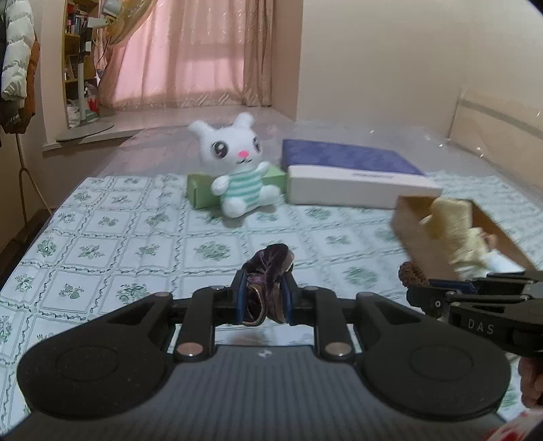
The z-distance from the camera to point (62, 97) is 108.4 cm.
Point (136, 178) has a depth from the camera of 55.2 cm.
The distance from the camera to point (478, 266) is 25.8 cm.
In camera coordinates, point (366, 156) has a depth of 60.6 cm.
